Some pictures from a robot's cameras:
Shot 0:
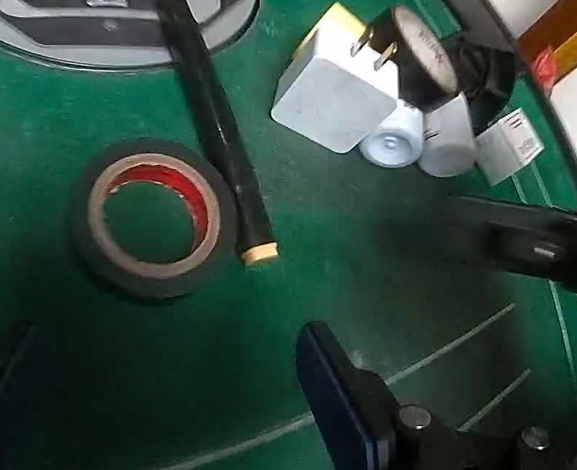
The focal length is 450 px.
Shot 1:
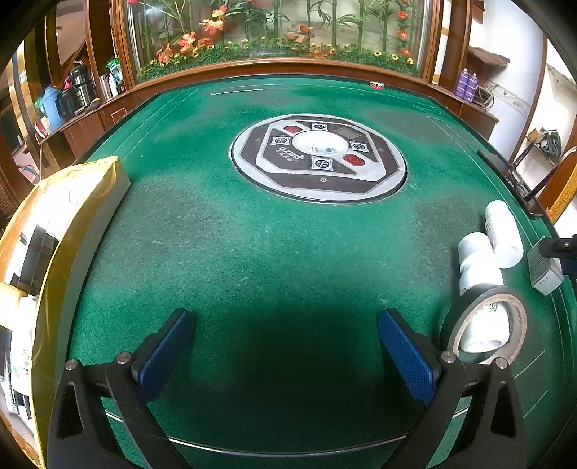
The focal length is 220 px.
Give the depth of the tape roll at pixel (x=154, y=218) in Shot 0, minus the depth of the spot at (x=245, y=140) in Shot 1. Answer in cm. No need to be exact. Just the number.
-6
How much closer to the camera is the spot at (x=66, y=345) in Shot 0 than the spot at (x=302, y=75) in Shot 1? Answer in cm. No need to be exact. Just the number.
32
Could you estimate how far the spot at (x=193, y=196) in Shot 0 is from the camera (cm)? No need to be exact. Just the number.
17
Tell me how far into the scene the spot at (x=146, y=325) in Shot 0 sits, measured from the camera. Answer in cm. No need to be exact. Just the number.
15
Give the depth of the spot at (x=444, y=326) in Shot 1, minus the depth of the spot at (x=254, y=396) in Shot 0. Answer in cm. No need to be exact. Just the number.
-7
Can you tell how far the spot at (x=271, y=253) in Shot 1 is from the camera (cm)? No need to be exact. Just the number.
14
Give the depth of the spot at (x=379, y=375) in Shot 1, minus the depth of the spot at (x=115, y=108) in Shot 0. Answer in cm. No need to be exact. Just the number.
-8
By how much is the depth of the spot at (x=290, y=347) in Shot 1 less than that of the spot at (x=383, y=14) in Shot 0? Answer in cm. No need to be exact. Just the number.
10
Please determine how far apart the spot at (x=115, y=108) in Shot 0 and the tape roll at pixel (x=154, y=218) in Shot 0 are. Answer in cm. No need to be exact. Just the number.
5
